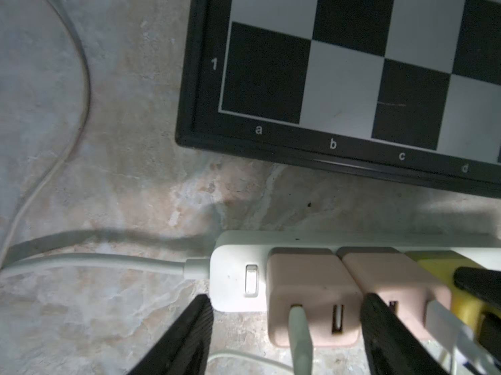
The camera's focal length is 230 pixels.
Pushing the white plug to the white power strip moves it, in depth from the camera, farther
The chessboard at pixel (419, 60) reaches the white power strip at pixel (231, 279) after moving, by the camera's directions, 103 mm left, 114 mm down and 8 mm forward.
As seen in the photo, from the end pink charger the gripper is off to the left.
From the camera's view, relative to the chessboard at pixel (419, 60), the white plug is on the left.
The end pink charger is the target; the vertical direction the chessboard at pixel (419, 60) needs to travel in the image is down.
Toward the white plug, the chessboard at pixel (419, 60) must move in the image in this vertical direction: down.
